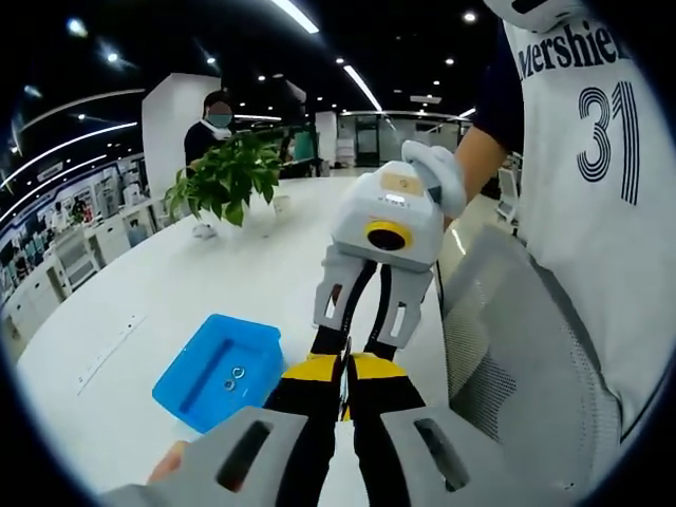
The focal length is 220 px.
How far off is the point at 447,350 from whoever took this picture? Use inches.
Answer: 12.3 inches
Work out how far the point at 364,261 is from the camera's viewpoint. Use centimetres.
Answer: 17.1 centimetres
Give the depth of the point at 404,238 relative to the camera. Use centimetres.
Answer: 12.5 centimetres
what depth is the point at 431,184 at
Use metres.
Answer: 0.129 metres
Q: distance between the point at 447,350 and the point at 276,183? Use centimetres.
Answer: 66.3 centimetres
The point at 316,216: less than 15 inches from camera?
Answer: no
